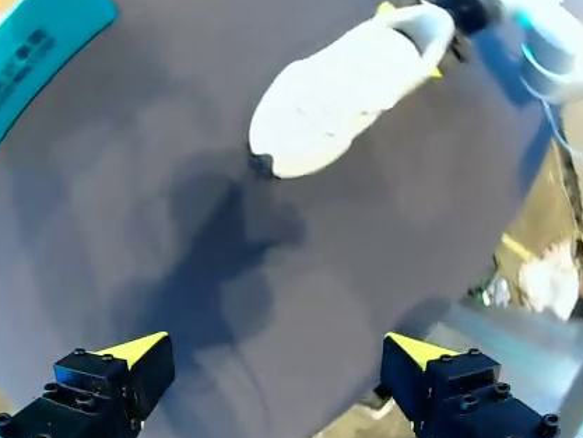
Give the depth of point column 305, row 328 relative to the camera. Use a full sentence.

Along the camera's viewing axis, point column 305, row 328 is 35.8 centimeters out.

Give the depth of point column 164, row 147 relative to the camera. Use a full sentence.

Along the camera's viewing axis, point column 164, row 147 is 30.2 centimeters out.

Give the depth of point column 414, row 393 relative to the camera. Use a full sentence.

Along the camera's viewing axis, point column 414, row 393 is 8.0 centimeters out.

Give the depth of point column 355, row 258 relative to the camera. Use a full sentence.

Along the camera's viewing axis, point column 355, row 258 is 36.5 centimeters out.

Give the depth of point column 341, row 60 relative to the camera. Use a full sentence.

Along the camera's viewing axis, point column 341, row 60 is 25.0 centimeters out.

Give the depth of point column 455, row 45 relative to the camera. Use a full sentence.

Along the camera's viewing axis, point column 455, row 45 is 30.1 centimeters out.

